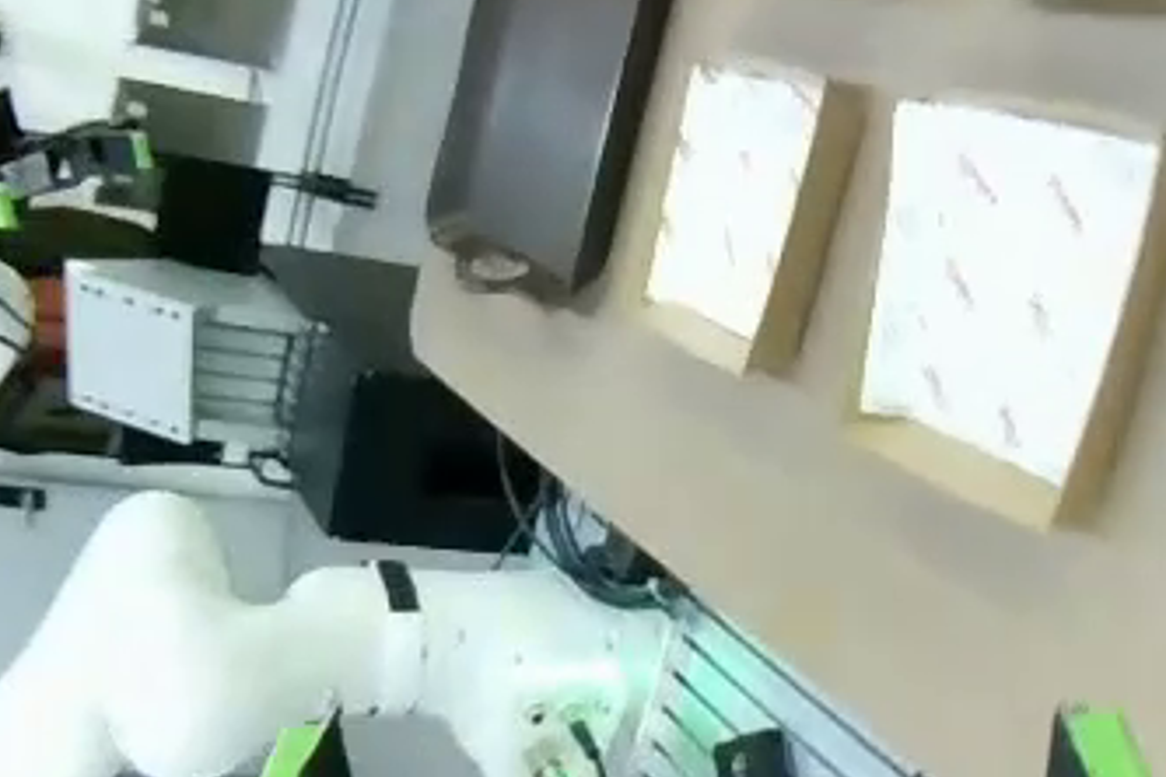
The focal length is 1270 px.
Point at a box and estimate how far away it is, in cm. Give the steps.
Pixel: (765, 134)
Endpoints: (704, 355), (786, 69)
Size in the image = √((786 − 704)² + (355 − 69)²) = 298 px
True size ≈ 14.7 cm
Depth = focal length × true size ÷ size in the image = 1270 × 14.7 ÷ 298 = 62.6 cm
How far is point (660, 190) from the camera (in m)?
0.729
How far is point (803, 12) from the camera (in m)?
0.625
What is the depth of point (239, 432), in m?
1.954
